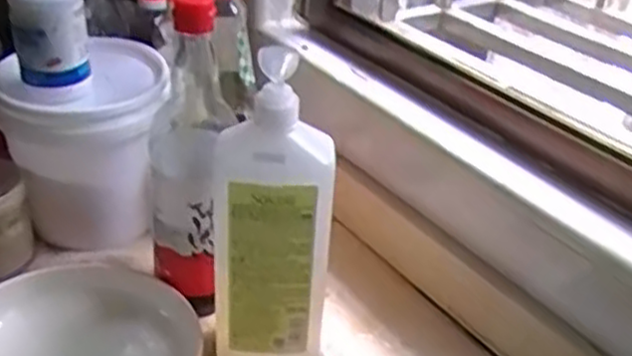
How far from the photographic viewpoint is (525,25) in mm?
1115

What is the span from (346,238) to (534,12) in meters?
0.531

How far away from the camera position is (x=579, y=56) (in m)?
1.167

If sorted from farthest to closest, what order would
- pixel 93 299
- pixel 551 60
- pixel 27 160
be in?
pixel 551 60, pixel 27 160, pixel 93 299

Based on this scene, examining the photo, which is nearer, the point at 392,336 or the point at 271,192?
the point at 271,192

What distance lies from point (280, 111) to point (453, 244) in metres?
0.242

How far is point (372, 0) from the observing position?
931 mm

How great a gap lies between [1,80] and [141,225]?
0.182 meters

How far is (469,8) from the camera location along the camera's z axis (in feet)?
3.453

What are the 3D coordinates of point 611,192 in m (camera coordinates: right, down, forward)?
(0.236, 0.012, 0.605)

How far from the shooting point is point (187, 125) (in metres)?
0.654

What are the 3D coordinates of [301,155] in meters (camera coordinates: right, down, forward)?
(-0.011, -0.016, 0.538)

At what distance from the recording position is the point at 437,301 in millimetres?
690

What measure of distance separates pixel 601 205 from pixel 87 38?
1.495 feet

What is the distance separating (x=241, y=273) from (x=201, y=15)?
19.2 centimetres

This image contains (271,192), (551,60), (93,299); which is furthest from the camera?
(551,60)

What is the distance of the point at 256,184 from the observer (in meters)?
0.518

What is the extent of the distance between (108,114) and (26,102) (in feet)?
0.319

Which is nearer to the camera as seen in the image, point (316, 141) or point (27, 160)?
point (316, 141)

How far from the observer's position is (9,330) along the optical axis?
1.986 ft

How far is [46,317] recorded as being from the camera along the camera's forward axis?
24.50 inches

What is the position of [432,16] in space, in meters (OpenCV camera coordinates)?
(0.155, -0.215, 1.016)

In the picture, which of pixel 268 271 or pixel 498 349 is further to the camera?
pixel 498 349
